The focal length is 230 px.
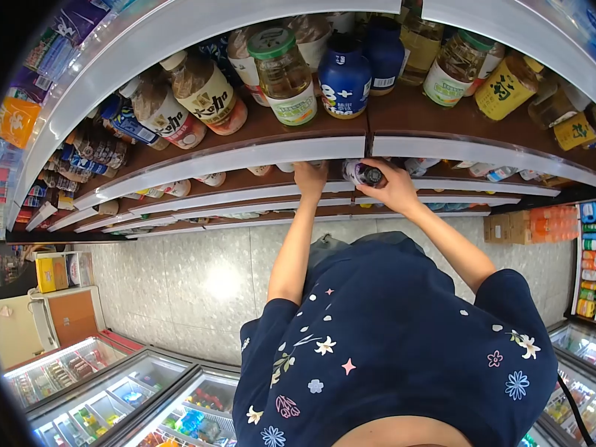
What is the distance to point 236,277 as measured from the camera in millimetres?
1608

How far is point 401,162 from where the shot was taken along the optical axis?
1.893 feet

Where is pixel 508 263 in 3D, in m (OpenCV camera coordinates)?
(1.638, 0.288, 1.198)

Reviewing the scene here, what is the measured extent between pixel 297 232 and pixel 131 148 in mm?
431

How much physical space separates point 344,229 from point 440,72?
1.219 metres

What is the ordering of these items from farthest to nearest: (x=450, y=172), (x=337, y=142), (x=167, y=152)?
(x=450, y=172) → (x=337, y=142) → (x=167, y=152)

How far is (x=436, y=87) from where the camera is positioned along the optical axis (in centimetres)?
24.3

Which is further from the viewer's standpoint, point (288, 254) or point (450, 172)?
point (450, 172)

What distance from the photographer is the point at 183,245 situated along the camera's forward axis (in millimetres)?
1740

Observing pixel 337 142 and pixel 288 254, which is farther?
pixel 337 142

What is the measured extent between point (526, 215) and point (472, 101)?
1111mm

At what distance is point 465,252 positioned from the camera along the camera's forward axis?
307 mm

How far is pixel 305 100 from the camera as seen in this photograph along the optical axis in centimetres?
25.6

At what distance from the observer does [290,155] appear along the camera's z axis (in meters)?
0.495

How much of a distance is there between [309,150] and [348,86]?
25.0 centimetres

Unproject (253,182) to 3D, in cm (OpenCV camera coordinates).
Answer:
(-13.6, -12.6, 68.4)

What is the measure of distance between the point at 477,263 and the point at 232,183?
684mm

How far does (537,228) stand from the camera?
0.716m

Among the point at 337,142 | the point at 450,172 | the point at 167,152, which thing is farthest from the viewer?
the point at 450,172

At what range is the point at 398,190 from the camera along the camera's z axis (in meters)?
0.384

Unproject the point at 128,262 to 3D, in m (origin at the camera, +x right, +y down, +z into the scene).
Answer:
(-1.893, 0.376, 1.977)

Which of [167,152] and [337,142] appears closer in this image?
[167,152]

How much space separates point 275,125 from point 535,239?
140.5cm
